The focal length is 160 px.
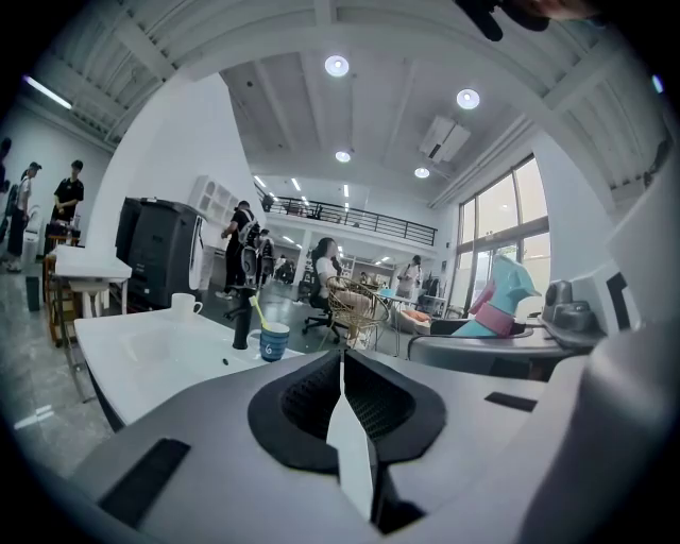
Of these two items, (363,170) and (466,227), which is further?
(363,170)

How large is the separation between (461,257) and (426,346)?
603.6 centimetres

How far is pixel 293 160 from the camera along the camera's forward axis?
551.7 cm

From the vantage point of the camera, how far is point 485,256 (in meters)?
3.593

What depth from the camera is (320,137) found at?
490.6 centimetres

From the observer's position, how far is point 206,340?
0.359 m

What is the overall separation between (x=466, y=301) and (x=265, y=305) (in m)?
5.134

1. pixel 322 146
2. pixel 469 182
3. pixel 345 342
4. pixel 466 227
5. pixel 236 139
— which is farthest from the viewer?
pixel 322 146

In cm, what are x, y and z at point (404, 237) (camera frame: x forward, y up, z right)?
(582.2, 129.4, 241.9)

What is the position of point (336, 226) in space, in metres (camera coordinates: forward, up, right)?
(5.762, 1.635, -0.168)

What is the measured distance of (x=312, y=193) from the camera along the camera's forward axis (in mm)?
6283

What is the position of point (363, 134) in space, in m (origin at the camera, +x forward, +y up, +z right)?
(4.429, 4.636, 0.778)

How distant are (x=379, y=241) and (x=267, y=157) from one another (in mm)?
5777

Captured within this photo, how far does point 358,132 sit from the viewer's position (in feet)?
14.431

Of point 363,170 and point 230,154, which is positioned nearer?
point 230,154

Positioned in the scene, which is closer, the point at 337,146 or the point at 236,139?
the point at 236,139

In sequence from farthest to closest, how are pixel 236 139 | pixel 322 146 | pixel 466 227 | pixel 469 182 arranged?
pixel 322 146 > pixel 466 227 > pixel 469 182 > pixel 236 139

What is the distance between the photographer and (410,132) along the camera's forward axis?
12.461ft

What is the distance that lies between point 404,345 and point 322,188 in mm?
6225

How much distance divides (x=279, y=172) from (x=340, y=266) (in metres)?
5.913

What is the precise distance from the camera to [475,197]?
4.149 metres

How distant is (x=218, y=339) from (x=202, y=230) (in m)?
1.578

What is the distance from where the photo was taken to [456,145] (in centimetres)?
321.9
